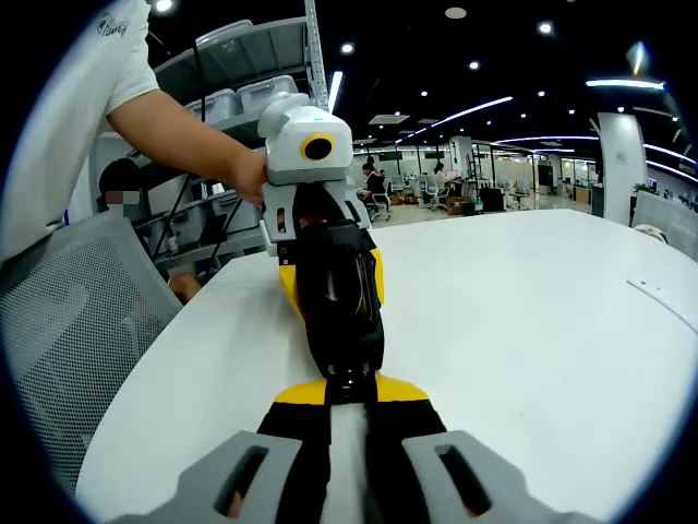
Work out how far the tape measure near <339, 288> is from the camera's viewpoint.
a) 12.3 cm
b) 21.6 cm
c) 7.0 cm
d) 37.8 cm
a) 12.3 cm
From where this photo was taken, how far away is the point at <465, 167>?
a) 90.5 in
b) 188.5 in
b) 188.5 in
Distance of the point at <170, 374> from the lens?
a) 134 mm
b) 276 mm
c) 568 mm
a) 134 mm
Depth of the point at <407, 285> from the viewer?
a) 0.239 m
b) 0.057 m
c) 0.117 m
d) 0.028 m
a) 0.239 m
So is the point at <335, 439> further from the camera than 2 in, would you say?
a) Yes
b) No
a) Yes
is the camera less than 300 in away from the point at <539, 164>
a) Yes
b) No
a) Yes
